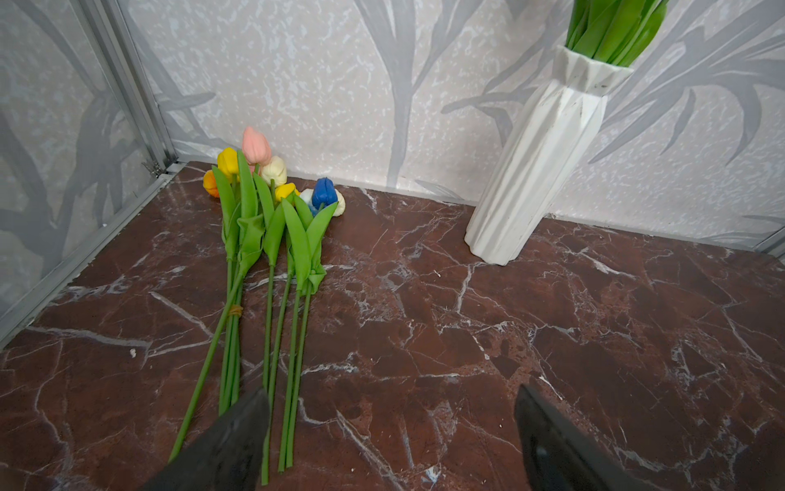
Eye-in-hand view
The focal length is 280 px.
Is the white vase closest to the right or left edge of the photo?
Right.
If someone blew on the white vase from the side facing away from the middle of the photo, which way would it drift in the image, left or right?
Left.
